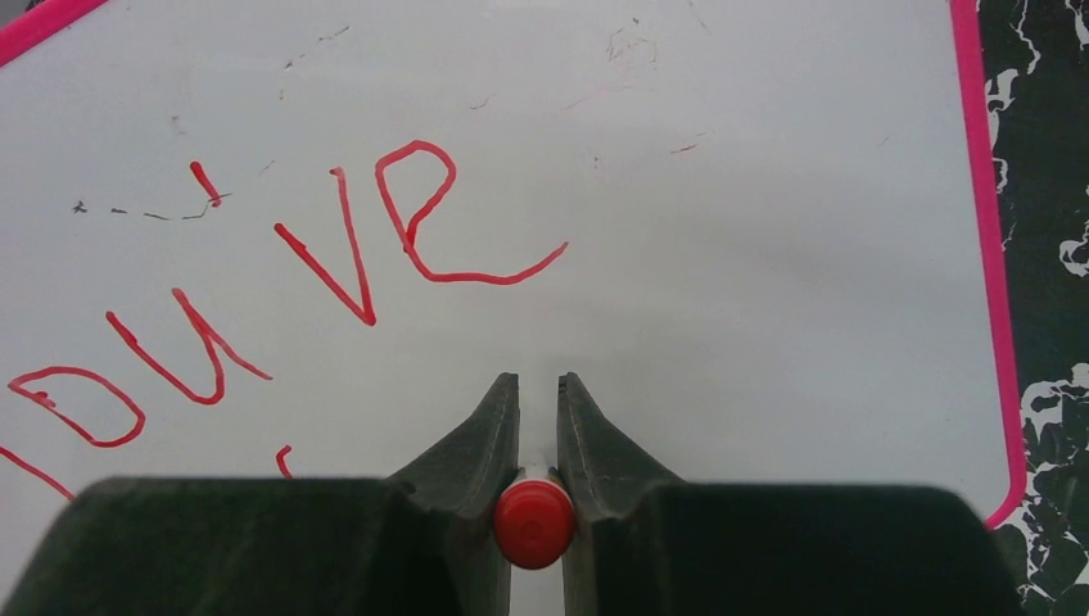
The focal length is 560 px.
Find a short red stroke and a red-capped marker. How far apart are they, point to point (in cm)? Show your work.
Short red stroke: at (206, 333), depth ≈ 16.9 cm
Red-capped marker: at (534, 512), depth ≈ 8.5 cm
Offset across the image ≈ 10.5 cm
Depth offset = 16.9 − 8.5 = 8.4 cm
Straight-line distance = √(offset across the image² + depth offset²) = √(10.5² + 8.4²) = 13.4 cm
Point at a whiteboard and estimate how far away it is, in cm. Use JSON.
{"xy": [701, 148], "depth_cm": 15.3}
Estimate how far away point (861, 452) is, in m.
0.20
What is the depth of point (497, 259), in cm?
16.4
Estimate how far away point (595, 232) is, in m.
0.16
